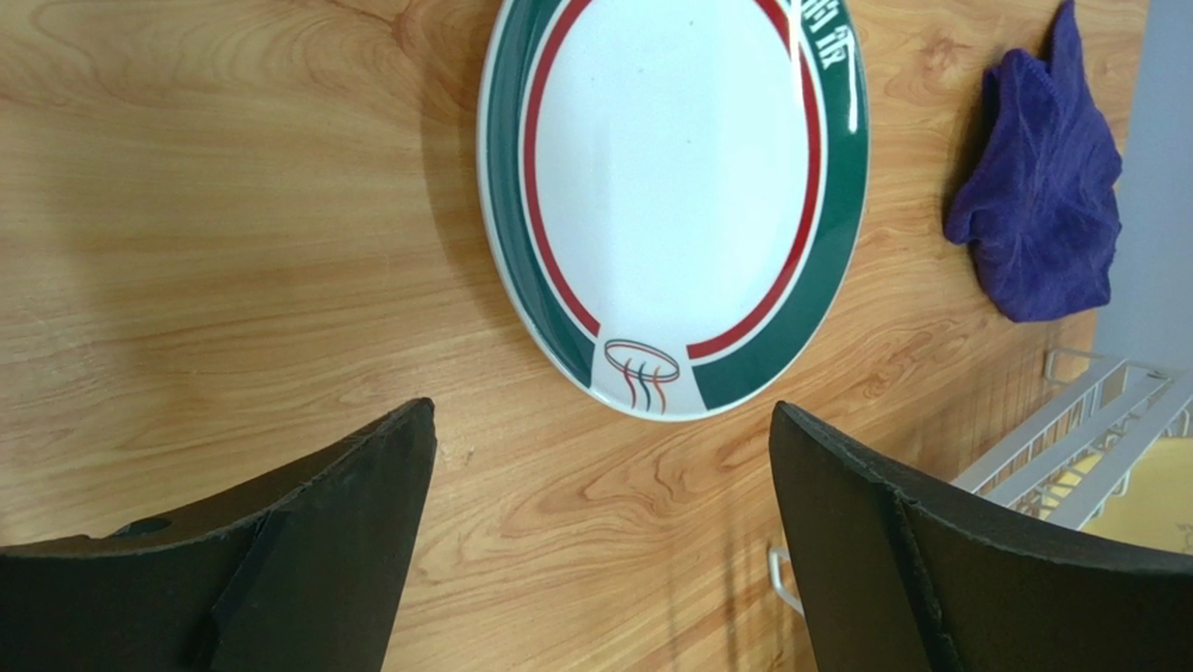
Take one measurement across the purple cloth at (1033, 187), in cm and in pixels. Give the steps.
Physical size ≈ 18.9 cm
Edges: (1033, 58), (1033, 319)
Apparent size = 319 - 58 = 261 px
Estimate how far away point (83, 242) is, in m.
0.145
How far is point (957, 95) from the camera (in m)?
0.370
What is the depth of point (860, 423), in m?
0.374
